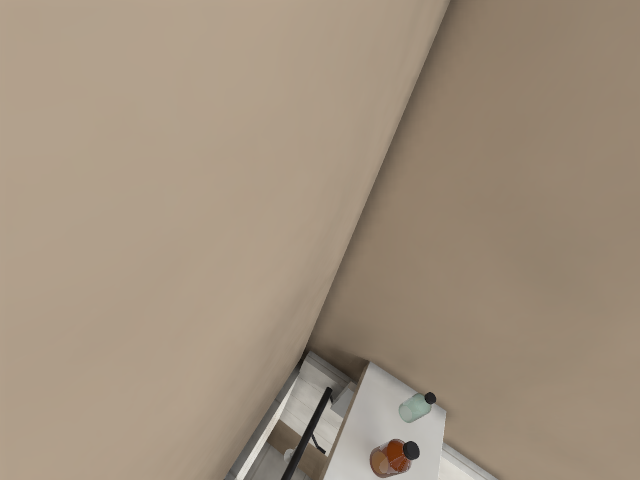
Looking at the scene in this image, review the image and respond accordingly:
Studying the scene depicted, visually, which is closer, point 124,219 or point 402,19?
point 124,219

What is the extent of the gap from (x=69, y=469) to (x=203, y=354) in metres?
0.074

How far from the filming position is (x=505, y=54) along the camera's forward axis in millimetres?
292

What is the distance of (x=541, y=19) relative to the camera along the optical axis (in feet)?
0.875

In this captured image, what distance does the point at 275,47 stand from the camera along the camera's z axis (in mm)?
96

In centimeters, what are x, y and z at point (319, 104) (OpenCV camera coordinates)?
(0.0, -7.9, 14.6)

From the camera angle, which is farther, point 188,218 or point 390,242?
point 390,242

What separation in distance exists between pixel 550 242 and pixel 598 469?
0.567 m

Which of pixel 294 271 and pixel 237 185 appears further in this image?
pixel 294 271

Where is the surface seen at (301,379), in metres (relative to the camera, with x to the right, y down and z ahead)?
(-0.068, 0.514, 0.930)

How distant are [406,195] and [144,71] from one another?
418mm

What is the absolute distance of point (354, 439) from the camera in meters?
0.585

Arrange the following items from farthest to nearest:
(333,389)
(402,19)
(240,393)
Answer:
(333,389) > (240,393) > (402,19)

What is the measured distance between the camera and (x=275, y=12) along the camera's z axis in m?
0.089

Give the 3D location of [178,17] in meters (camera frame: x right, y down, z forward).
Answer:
(-0.036, -0.056, 0.064)

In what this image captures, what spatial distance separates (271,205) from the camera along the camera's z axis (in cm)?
15.6

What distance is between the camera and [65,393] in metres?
0.090

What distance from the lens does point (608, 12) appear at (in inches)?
9.64

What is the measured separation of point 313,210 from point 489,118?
27.9 cm

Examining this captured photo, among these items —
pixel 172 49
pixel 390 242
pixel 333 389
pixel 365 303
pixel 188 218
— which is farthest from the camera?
pixel 333 389

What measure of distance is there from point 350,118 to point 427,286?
1.339ft

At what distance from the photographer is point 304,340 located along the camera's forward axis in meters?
0.742

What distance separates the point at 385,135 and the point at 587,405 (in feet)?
2.032
